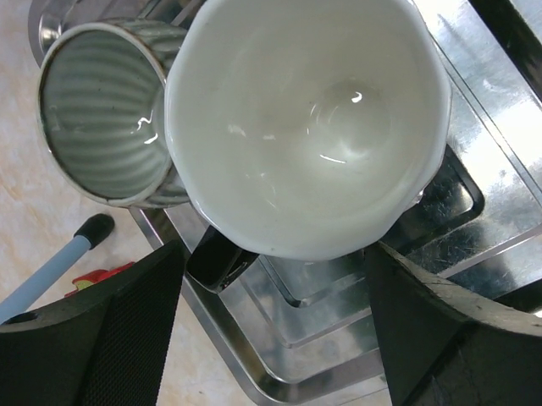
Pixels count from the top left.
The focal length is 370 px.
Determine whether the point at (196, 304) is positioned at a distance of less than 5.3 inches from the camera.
no
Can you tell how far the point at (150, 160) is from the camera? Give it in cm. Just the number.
24.2
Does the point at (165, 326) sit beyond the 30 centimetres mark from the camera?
no
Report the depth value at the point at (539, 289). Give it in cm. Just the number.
18.4
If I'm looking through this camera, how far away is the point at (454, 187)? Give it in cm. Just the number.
19.2
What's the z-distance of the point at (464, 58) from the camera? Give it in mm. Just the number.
180
